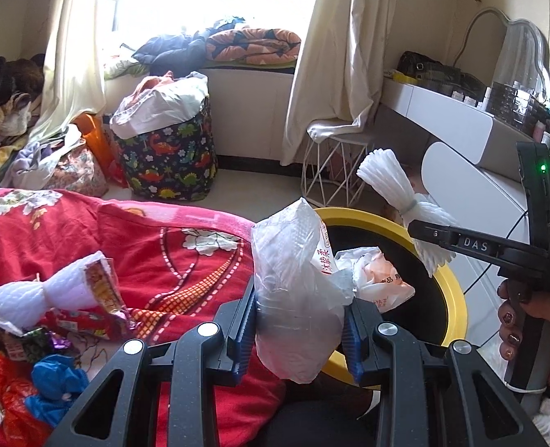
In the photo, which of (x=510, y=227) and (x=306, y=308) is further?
(x=510, y=227)

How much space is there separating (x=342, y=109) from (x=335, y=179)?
1.501 ft

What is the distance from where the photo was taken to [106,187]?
127.0 cm

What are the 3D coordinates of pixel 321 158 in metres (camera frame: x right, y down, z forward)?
(0.251, -0.356, 1.325)

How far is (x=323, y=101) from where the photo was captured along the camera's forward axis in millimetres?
1164

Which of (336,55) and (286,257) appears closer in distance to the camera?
(286,257)

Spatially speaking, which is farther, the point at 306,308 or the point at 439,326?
the point at 439,326

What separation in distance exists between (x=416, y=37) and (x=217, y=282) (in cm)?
157.5

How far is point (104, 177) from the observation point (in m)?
1.273

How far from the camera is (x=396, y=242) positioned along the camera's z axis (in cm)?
36.3

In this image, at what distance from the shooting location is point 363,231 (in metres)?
0.377

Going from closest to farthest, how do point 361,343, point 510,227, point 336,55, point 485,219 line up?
point 361,343 < point 510,227 < point 485,219 < point 336,55

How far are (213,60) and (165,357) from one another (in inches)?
58.76

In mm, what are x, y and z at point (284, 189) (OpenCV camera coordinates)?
(51, -195, 1449)

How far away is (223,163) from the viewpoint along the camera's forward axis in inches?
60.19

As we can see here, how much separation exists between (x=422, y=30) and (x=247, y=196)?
4.710 ft

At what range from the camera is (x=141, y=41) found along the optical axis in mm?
1278

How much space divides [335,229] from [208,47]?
1.340 meters

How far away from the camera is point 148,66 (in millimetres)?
1163

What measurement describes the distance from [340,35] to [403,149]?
76.8 centimetres

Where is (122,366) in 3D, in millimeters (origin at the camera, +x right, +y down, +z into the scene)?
(-46, 42, 57)

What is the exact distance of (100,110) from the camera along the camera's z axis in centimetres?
121.6

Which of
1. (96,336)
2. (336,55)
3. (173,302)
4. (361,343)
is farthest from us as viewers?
(336,55)
